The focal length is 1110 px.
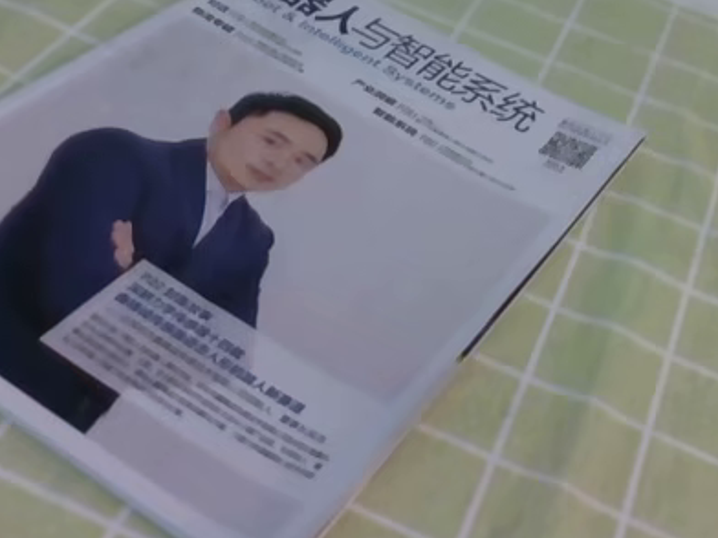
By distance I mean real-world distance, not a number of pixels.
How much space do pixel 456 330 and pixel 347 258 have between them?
0.166 ft

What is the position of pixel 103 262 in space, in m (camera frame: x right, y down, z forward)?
(-0.091, -0.002, 0.404)

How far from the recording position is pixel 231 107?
47.1cm

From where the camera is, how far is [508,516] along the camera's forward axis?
365mm

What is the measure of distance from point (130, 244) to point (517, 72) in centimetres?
21.5

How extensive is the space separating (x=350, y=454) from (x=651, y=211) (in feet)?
0.63

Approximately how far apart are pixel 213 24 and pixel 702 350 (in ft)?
0.84

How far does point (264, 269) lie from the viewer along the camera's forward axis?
415mm

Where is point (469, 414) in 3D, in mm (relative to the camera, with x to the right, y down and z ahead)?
(39, 51, 389)

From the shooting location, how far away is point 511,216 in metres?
0.46

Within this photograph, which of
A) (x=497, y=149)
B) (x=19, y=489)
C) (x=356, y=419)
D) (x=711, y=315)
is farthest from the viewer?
(x=497, y=149)

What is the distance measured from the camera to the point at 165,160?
0.44 metres

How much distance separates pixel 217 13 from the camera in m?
0.51

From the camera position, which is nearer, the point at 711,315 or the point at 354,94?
the point at 711,315

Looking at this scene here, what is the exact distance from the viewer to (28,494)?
0.34m

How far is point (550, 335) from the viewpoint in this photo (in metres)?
0.42

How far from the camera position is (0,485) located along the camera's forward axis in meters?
0.34

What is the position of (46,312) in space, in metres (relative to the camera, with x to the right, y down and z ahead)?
(-0.106, 0.015, 0.385)

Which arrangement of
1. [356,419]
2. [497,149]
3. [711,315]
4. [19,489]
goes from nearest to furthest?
[19,489]
[356,419]
[711,315]
[497,149]

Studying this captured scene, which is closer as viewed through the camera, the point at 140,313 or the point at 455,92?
the point at 140,313

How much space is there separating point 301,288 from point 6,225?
10.7cm

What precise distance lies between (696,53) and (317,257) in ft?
0.85

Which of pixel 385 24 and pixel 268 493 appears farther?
pixel 385 24
